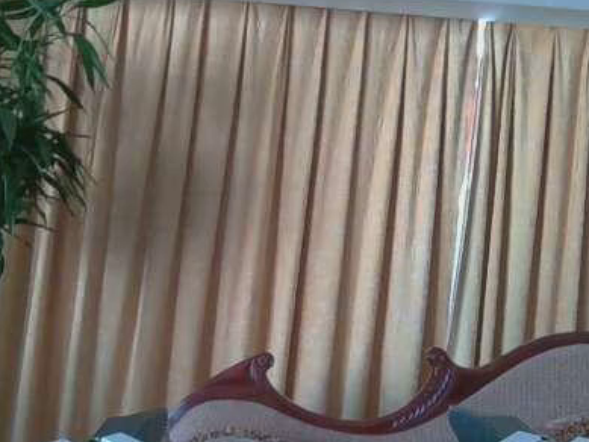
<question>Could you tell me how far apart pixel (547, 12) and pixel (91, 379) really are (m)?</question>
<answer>2.437 metres</answer>
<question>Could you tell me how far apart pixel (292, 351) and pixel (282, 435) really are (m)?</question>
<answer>0.701 metres</answer>
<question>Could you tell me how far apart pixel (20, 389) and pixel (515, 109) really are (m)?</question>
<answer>2.408 metres</answer>
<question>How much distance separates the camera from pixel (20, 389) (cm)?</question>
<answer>241.9 centimetres</answer>
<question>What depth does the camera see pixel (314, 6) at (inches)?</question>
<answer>105.5 inches</answer>
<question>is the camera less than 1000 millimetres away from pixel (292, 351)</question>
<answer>no</answer>
